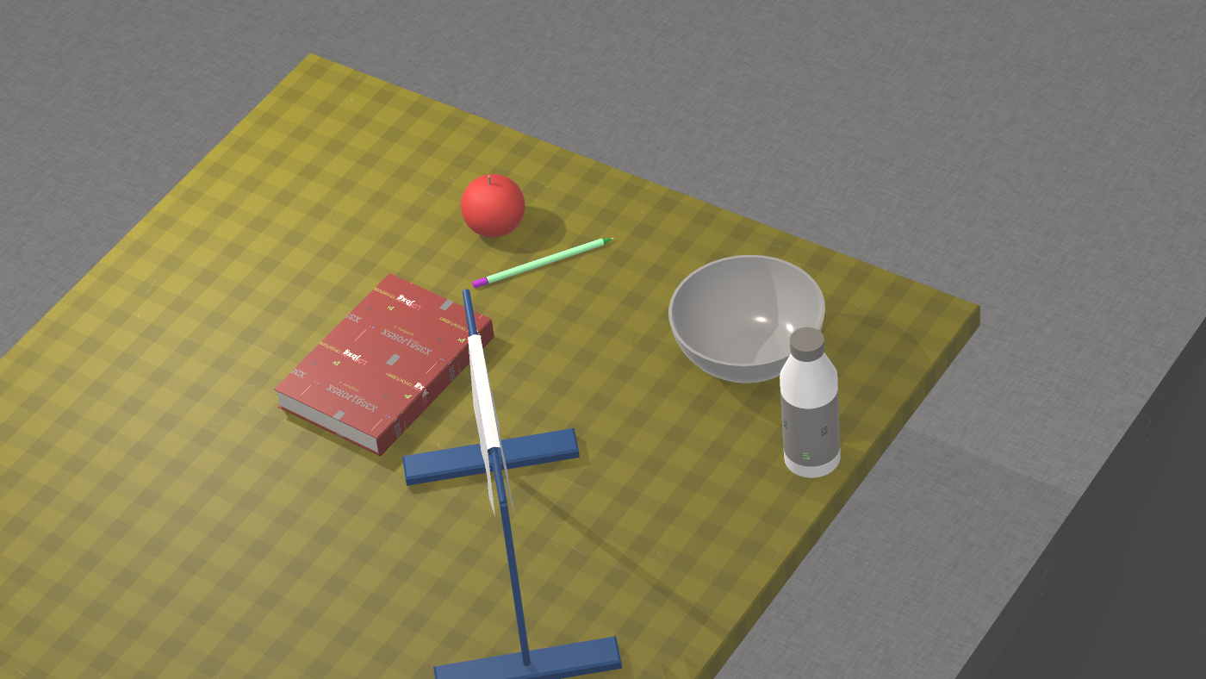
* **depth of the book seen at x=382, y=364 (feet):** 10
* **depth of the bowl seen at x=743, y=315 (feet):** 10
* **direct distance the bowl seen at x=743, y=315–the book seen at x=382, y=364 (feet):** 1
* **depth reading for the spot at x=784, y=334 (feet):** 10
* **foreground pick, the bottle seen at x=810, y=407 vs the spot at x=792, y=43:** bottle seen at x=810, y=407
